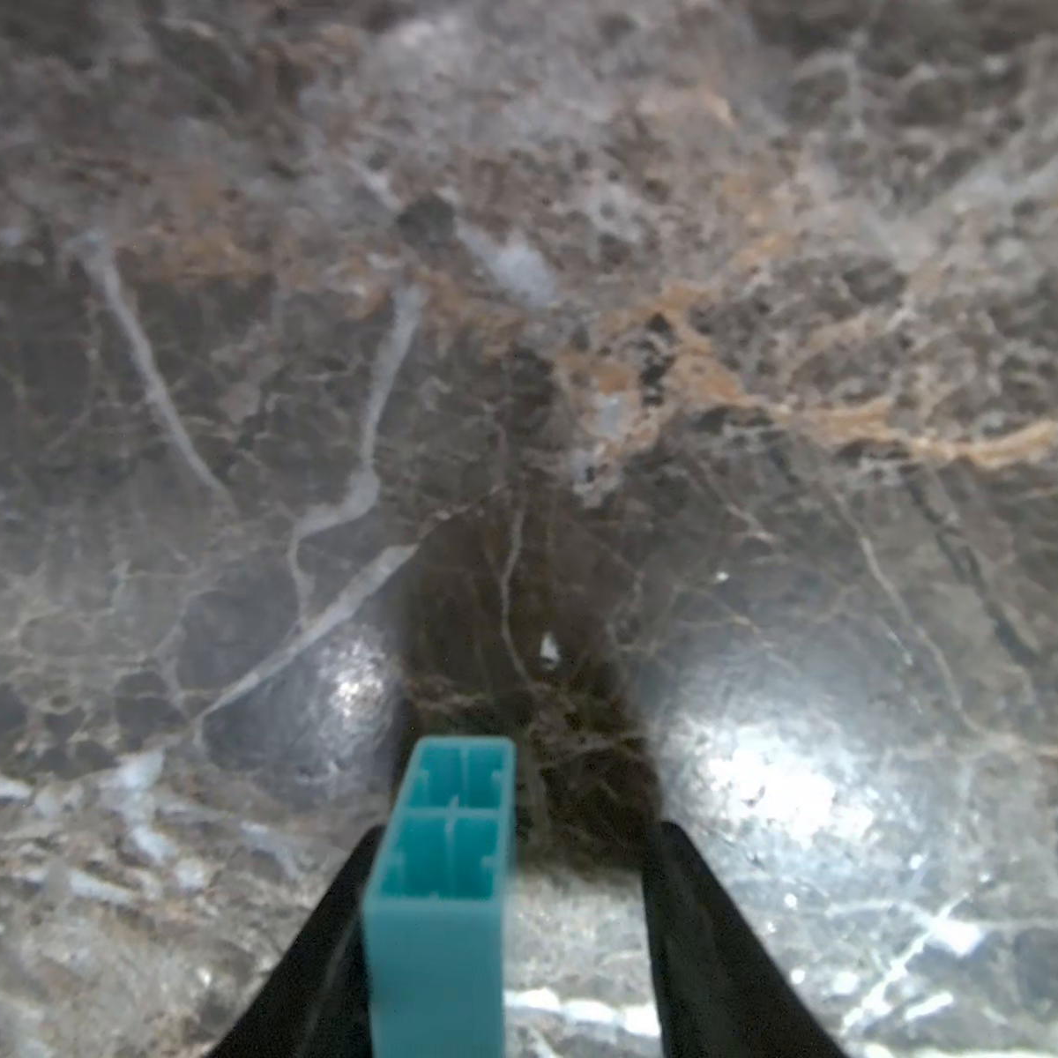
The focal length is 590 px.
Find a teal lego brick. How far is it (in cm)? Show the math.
Pixel: (436, 894)
Edges: (365, 894), (505, 901)
Size in the image = sqrt((505 - 365)^2 + (901 - 894)^2) = 140 px
True size: about 1.6 cm
Depth = focal length * true size / size in the image = 590 * 1.6 / 140 = 6.7 cm
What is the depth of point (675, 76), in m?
0.076
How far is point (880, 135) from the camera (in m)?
0.076
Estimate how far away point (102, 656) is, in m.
0.096
